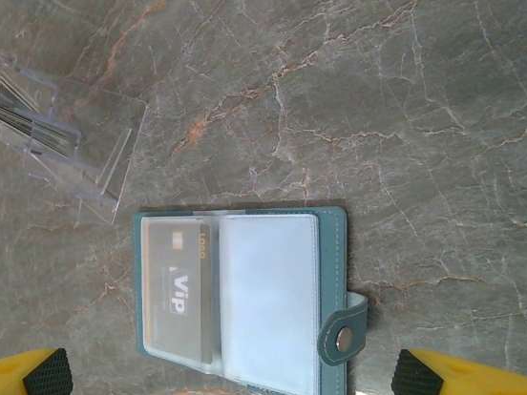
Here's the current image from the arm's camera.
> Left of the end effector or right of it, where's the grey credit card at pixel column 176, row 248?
left
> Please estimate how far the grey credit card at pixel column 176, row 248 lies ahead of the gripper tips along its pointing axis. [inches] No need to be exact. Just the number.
6
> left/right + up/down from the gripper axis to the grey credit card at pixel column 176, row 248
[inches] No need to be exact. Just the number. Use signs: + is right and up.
[-1, -2]
